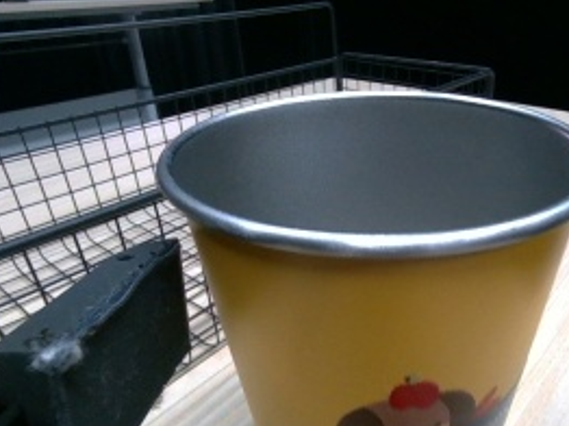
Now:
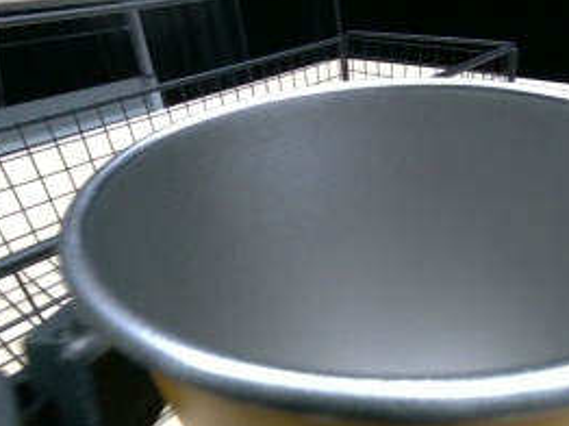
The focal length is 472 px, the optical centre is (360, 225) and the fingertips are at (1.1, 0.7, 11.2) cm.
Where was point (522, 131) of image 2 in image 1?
[473, 131]
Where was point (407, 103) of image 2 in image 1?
[387, 108]
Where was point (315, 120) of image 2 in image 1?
[319, 119]
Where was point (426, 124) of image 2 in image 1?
[404, 126]
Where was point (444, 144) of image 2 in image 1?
[416, 141]
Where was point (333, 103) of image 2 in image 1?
[331, 107]
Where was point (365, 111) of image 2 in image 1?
[356, 114]
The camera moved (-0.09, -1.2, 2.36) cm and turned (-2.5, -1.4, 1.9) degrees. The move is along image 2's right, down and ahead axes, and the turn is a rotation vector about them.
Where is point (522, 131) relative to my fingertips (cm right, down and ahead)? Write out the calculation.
Match in image 1: (473, 131)
Lens distortion: small
Without the rotation = (473, 131) rotated by (2.5, 1.4, -1.9) degrees = (483, 105)
Shift in x = 483 − 522 = -39 px
Pixels from centre = 483 − 360 = 123 px
Depth = (focal length × move right − pixels from centre × move ahead) / shift = (472 × (-0.09) − 123 × 2.36) / (-39) = (-42.48 − 290.28) / (-39) = -332.76 / (-39) = 8.5 cm
Right of the camera = (x − centre x) × depth / focal length = (522 − 360) × 8.5 / 472 = 2.9 cm
Down from the camera = (y − centre y) × depth / focal length = (131 − 225) × 8.5 / 472 = -1.7 cm
From the fingertips = (right, down, depth) − fingertips = (2.9, -1.7, 8.5) − (1.1, 0.7, 11.2) = (1.8, -2.4, -2.7) cm
Is that point where the fingertips would close? no
